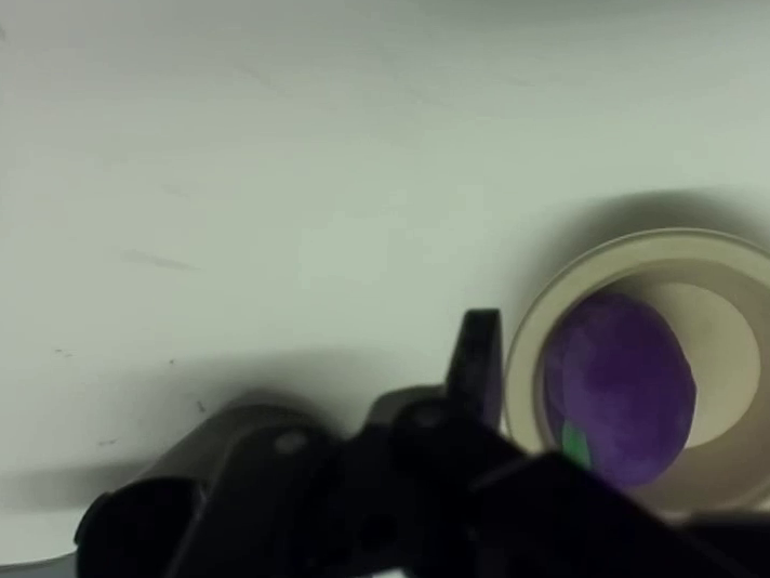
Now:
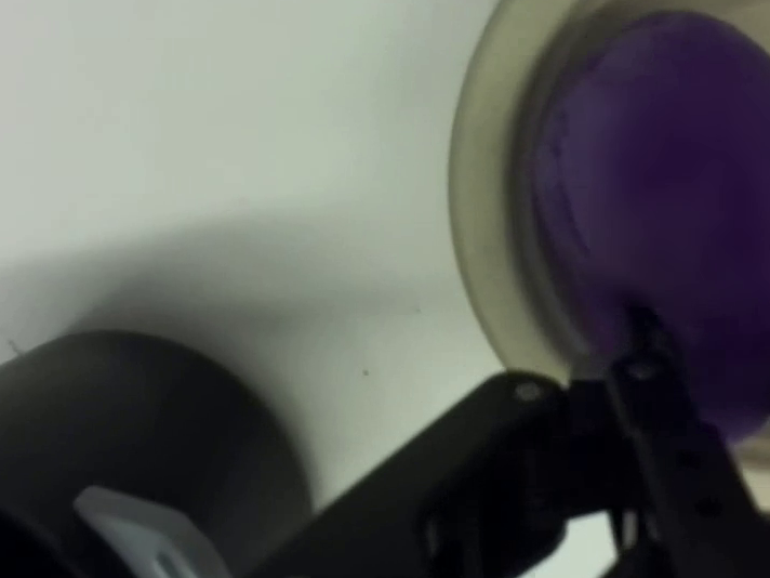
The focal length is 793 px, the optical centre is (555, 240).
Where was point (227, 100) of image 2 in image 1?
[366, 287]
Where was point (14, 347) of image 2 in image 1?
[200, 406]
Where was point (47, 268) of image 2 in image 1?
[233, 364]
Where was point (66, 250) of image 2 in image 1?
[248, 355]
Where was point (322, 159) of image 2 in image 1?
[414, 326]
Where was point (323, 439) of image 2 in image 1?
hidden
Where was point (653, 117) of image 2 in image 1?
[601, 362]
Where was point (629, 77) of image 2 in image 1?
[592, 340]
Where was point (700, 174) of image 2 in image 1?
[618, 392]
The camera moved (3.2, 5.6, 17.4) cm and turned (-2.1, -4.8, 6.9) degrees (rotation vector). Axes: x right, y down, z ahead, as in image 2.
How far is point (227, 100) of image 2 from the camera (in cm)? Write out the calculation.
Match in image 1: (366, 287)
Lens distortion: small
With the camera's turn undone = (366, 287) rotated by (2.1, 4.8, -6.9) degrees = (440, 275)
Parallax in x = 440 - 227 = 213 px
Pixels from centre = 440 - 555 = -115 px
Depth = (focal length × move right - pixels from centre × move ahead) / parallax = (793 × 3.2 - (-115) × 17.4) / 213 = (2537.6 - (-2001)) / 213 = 4538.6 / 213 = 21.3 cm
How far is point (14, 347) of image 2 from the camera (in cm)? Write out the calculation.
Match in image 1: (200, 406)
Lens distortion: small
With the camera's turn undone = (200, 406) rotated by (2.1, 4.8, -6.9) degrees = (299, 407)
Parallax in x = 299 - 14 = 285 px
Pixels from centre = 299 - 555 = -256 px
Depth = (focal length × move right - pixels from centre × move ahead) / parallax = (793 × 3.2 - (-256) × 17.4) / 285 = (2537.6 - (-4454.4)) / 285 = 6992 / 285 = 24.5 cm
